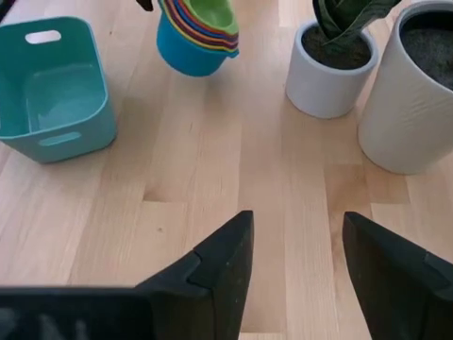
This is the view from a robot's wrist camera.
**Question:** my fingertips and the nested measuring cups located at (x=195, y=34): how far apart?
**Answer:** 25.1 cm

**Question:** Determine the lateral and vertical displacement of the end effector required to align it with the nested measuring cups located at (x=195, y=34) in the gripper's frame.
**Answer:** left: 8.2 cm, up: 7.6 cm

